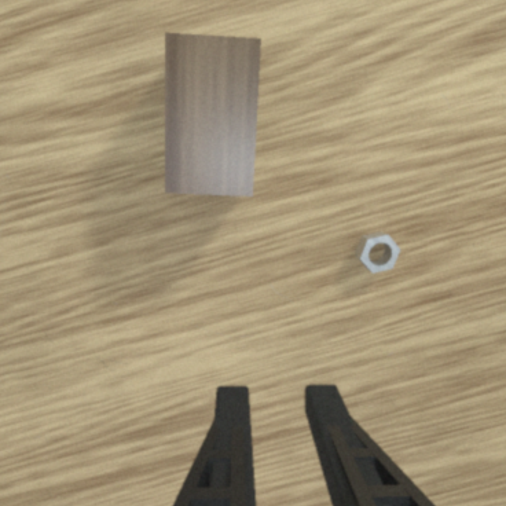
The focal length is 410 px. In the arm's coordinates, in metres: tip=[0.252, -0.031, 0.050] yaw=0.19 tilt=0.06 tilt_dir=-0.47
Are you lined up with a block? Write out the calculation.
Block: at (211, 113)
Where the gripper would land: (255, 315)
Error right in the image ≈ -0.016 m
Error up in the image ≈ 0.071 m
Image right, in the arm's axes = (cos(yaw), sin(yaw)) = (cos(0.19), sin(0.19)) = (0.982, 0.189)
Image up, in the arm's axes = (-sin(yaw), cos(yaw)) = (-0.189, 0.982)
Move = error right · image right + error up · image up = -0.016 · (0.982, 0.189) + 0.071 · (-0.189, 0.982) = (-0.029, 0.067) m
New position = tip + move = (0.252, -0.031) + (-0.029, 0.067) = (0.223, 0.036) m
Length of the move = √((-0.029)² + 0.067²) = 0.073 m
Lined up (within 0.02 m)? 0.073 ≥ 0.02, so no
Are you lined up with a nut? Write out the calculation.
Nut: at (385, 257)
Where the gripper would land: (255, 315)
Error right in the image ≈ 0.047 m
Error up in the image ≈ 0.023 m
Image right, in the arm's axes = (cos(yaw), sin(yaw)) = (cos(0.19), sin(0.19)) = (0.982, 0.189)
Image up, in the arm's axes = (-sin(yaw), cos(yaw)) = (-0.189, 0.982)
Move = error right · image right + error up · image up = 0.047 · (0.982, 0.189) + 0.023 · (-0.189, 0.982) = (0.042, 0.031) m
New position = tip + move = (0.252, -0.031) + (0.042, 0.031) = (0.294, 0.000) m
Length of the move = √(0.042² + 0.031²) = 0.052 m
Lined up (within 0.02 m)? 0.052 ≥ 0.02, so no
